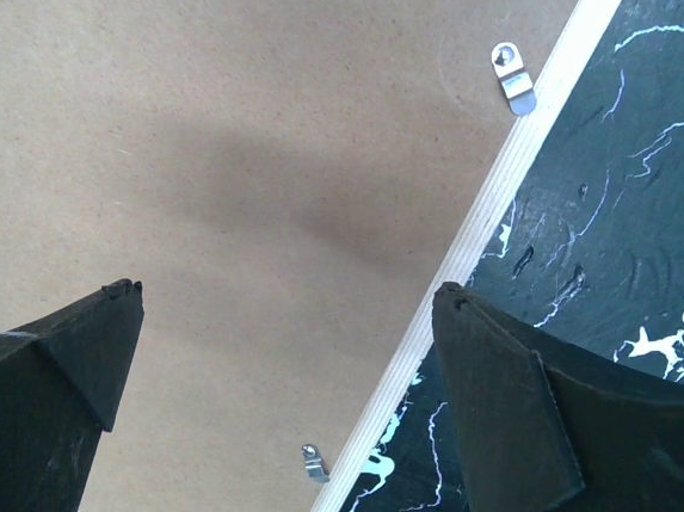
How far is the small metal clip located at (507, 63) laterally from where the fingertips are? Right by 70 millimetres.
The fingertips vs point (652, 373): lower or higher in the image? Higher.
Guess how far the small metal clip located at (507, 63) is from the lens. 159 millimetres.
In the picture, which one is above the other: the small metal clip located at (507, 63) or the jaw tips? The small metal clip located at (507, 63).
